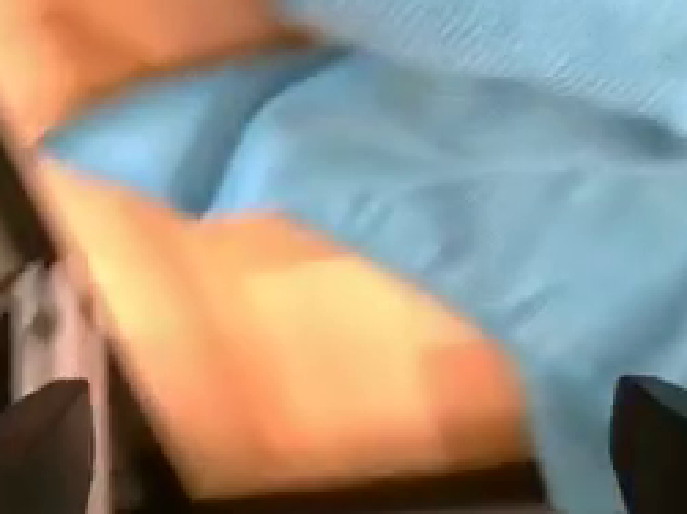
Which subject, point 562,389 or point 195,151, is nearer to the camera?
point 195,151

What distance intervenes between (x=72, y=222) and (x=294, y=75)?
0.089m

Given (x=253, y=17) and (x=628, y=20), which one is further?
(x=253, y=17)

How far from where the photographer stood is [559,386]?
0.879 ft

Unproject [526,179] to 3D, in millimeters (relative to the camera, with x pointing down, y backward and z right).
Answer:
(-20, -233, 47)

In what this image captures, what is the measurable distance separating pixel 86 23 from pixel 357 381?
137mm

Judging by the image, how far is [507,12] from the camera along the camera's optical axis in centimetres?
18.0

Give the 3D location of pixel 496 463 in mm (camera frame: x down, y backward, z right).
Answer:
(68, -298, 50)

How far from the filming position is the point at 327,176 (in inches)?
9.35

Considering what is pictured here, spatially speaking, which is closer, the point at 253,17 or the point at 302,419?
the point at 253,17

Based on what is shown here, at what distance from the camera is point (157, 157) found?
0.788ft

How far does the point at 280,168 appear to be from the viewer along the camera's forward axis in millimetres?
237

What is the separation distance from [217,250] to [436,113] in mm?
81

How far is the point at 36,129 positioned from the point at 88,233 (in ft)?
0.117

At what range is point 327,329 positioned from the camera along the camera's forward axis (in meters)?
0.277

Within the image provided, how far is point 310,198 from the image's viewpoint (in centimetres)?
24.2

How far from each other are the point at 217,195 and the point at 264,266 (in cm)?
3.4

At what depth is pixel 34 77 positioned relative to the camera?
0.798ft

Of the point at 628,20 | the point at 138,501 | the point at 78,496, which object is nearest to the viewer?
the point at 78,496

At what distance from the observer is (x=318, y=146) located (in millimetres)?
232

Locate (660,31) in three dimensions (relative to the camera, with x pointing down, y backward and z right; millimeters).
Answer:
(-46, -187, 64)

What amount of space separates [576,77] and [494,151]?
3.9 cm

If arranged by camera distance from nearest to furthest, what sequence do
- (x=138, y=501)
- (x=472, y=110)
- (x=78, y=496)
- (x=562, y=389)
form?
(x=78, y=496), (x=472, y=110), (x=562, y=389), (x=138, y=501)
